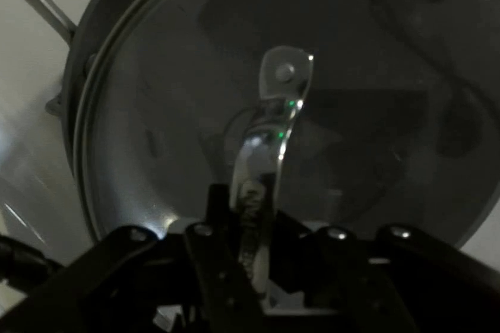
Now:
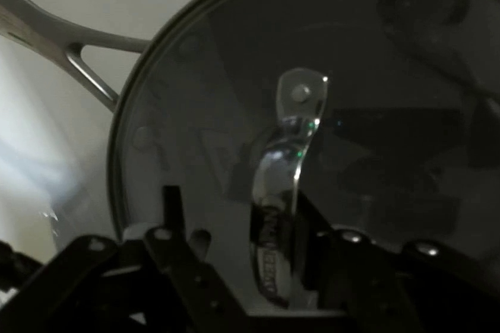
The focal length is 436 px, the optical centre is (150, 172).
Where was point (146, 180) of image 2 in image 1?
[118, 116]
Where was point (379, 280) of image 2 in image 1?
on the gripper
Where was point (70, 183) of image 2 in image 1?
[4, 143]
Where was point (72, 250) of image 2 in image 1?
on the gripper
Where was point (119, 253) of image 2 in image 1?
on the gripper
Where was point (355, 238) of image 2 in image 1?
on the gripper
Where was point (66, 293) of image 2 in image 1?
on the gripper
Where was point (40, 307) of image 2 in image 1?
on the gripper
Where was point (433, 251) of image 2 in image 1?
on the gripper
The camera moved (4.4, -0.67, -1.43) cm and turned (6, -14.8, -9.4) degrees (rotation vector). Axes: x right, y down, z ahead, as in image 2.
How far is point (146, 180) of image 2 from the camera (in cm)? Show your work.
Match in image 1: (118, 116)
Lens distortion: small
With the camera's turn undone = (118, 116) rotated by (-6, 14.8, 9.4) degrees = (237, 166)
Parallax in x = 237 − 146 = 91 px
Pixels from centre = 237 − 150 = 87 px
Depth = (focal length × move right − pixels from centre × move ahead) / parallax = (436 × 4.4 − 87 × (-1.43)) / 91 = (1918.4 − (-124.41)) / 91 = 2042.81 / 91 = 22.4 cm
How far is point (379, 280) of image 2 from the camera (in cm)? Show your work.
Match in image 1: it moves with the camera, so can't triangulate
Estimated depth ≈ 9.8 cm
